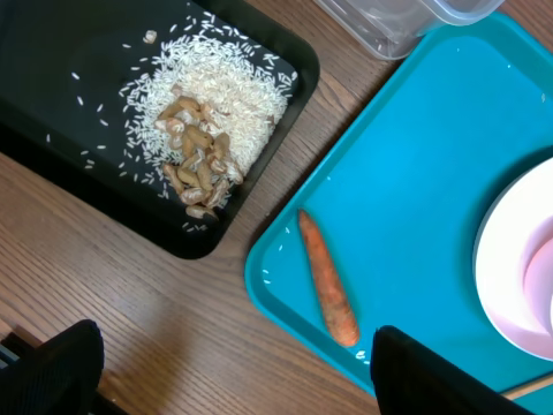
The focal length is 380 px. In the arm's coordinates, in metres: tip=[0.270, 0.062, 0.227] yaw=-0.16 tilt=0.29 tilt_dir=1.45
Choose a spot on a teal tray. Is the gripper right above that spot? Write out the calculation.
Teal tray: at (422, 150)
Where the gripper would land: (240, 207)
Offset right in the image ≈ 0.152 m
Offset up in the image ≈ 0.048 m
Image right, in the arm's axes = (cos(yaw), sin(yaw)) = (cos(-0.16), sin(-0.16)) = (0.987, -0.159)
Image up, in the arm's axes = (-sin(yaw), cos(yaw)) = (0.159, 0.987)
Move = offset right × image right + offset up × image up = 0.152 × (0.987, -0.159) + 0.048 × (0.159, 0.987) = (0.158, 0.023) m
New position = tip + move = (0.270, 0.062) + (0.158, 0.023) = (0.428, 0.085) m
Distance to move = √(0.158² + 0.023²) = 0.160 m
Lined up (within 0.02 m)? 0.160 ≥ 0.02, so no
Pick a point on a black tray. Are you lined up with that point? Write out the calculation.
Black tray: at (6, 69)
Where the gripper would land: (240, 207)
Offset right in the image ≈ -0.197 m
Offset up in the image ≈ 0.110 m
Image right, in the arm's axes = (cos(yaw), sin(yaw)) = (cos(-0.16), sin(-0.16)) = (0.987, -0.159)
Image up, in the arm's axes = (-sin(yaw), cos(yaw)) = (0.159, 0.987)
Move = offset right × image right + offset up × image up = -0.197 × (0.987, -0.159) + 0.110 × (0.159, 0.987) = (-0.177, 0.140) m
New position = tip + move = (0.270, 0.062) + (-0.177, 0.140) = (0.093, 0.202) m
Distance to move = √((-0.177)² + 0.140²) = 0.226 m
Lined up (within 0.02 m)? 0.226 ≥ 0.02, so no
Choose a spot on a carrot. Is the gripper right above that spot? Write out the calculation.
Carrot: at (326, 280)
Where the gripper would land: (240, 207)
Offset right in the image ≈ 0.073 m
Offset up in the image ≈ -0.061 m
Image right, in the arm's axes = (cos(yaw), sin(yaw)) = (cos(-0.16), sin(-0.16)) = (0.987, -0.159)
Image up, in the arm's axes = (-sin(yaw), cos(yaw)) = (0.159, 0.987)
Move = offset right × image right + offset up × image up = 0.073 × (0.987, -0.159) + (-0.061) × (0.159, 0.987) = (0.062, -0.072) m
New position = tip + move = (0.270, 0.062) + (0.062, -0.072) = (0.332, -0.010) m
Distance to move = √(0.062² + (-0.072)²) = 0.095 m
Lined up (within 0.02 m)? 0.095 ≥ 0.02, so no
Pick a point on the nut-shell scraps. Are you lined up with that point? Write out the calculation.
Nut-shell scraps: at (197, 156)
Where the gripper would land: (240, 207)
Offset right in the image ≈ -0.036 m
Offset up in the image ≈ 0.040 m
Image right, in the arm's axes = (cos(yaw), sin(yaw)) = (cos(-0.16), sin(-0.16)) = (0.987, -0.159)
Image up, in the arm's axes = (-sin(yaw), cos(yaw)) = (0.159, 0.987)
Move = offset right × image right + offset up × image up = -0.036 × (0.987, -0.159) + 0.040 × (0.159, 0.987) = (-0.029, 0.045) m
New position = tip + move = (0.270, 0.062) + (-0.029, 0.045) = (0.241, 0.107) m
Distance to move = √((-0.029)² + 0.045²) = 0.054 m
Lined up (within 0.02 m)? 0.054 ≥ 0.02, so no
